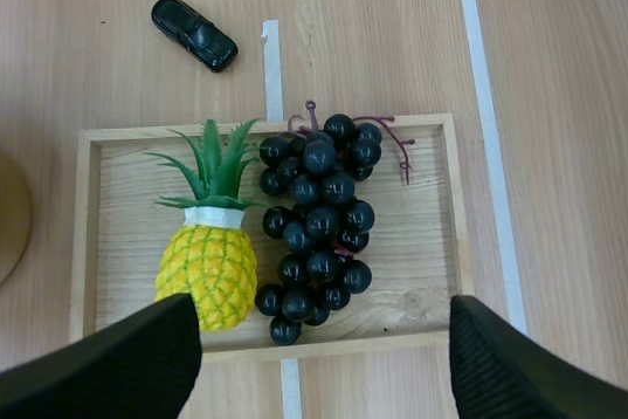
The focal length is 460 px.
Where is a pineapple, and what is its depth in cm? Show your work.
Pixel: (209, 263)
Endpoints: (202, 135), (210, 330)
Size in pixels = √((210 - 202)² + (330 - 135)²) = 195 px
Actual size ≈ 11.5 cm
Distance = focal length · actual size / size in pixels = 460 · 11.5 / 195 = 27.1 cm
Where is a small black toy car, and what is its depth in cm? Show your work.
Pixel: (173, 15)
Endpoints: (156, 4), (230, 61)
Size in pixels = √((230 - 156)² + (61 - 4)²) = 93 px
Actual size ≈ 6.8 cm
Distance = focal length · actual size / size in pixels = 460 · 6.8 / 93 = 33.6 cm
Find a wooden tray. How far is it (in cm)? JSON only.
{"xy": [416, 255], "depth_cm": 32.5}
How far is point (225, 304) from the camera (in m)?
0.260
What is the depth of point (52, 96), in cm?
33.5
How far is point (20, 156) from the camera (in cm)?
32.5
